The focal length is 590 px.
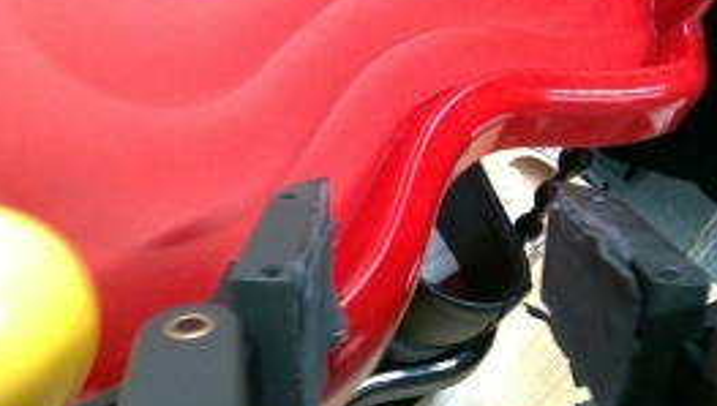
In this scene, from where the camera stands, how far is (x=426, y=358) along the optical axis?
1.099 ft

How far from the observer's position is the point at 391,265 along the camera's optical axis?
4.29 inches

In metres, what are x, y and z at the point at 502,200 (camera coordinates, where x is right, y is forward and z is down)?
(0.145, 0.588, -0.003)

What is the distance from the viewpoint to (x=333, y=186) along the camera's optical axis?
0.14 m

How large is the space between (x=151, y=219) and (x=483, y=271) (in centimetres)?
24.4

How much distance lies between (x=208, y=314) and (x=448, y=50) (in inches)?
4.75

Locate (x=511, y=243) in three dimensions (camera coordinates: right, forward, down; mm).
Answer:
(82, 315, 22)

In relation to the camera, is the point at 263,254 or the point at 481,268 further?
the point at 481,268

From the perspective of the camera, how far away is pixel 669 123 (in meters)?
0.19

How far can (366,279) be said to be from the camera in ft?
0.34

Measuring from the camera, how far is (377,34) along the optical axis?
160mm

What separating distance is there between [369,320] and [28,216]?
0.217 feet

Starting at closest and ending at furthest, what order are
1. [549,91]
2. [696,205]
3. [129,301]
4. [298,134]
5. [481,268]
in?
[129,301] → [298,134] → [549,91] → [481,268] → [696,205]

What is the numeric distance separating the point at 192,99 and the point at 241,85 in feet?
0.04

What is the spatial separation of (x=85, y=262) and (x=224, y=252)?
1.01 inches

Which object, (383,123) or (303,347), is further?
(383,123)

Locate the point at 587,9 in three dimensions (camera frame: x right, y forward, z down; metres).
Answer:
(0.079, 0.203, -0.067)

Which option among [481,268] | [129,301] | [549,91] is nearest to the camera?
[129,301]

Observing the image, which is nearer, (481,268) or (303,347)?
(303,347)

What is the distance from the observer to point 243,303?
7.4 cm

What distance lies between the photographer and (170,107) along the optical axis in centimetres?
12.8

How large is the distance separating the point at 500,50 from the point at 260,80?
0.08m

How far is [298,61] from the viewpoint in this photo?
0.15 metres
